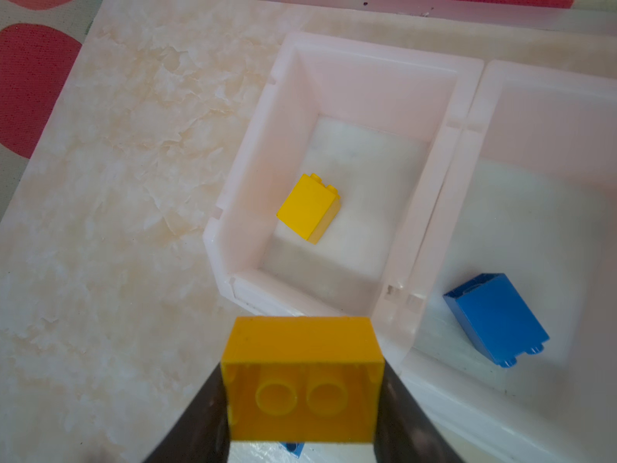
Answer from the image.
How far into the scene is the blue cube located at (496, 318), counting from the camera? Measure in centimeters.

Somewhere near 15.6 centimeters.

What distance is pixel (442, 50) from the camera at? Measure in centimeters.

22.0 centimeters.

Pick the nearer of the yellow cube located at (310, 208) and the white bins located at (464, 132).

the white bins

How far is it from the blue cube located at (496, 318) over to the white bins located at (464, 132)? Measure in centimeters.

It comes to 10.2 centimeters.

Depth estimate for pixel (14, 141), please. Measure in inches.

It's roughly 14.4 inches from the lens.

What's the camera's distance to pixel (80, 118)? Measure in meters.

About 0.324 meters.

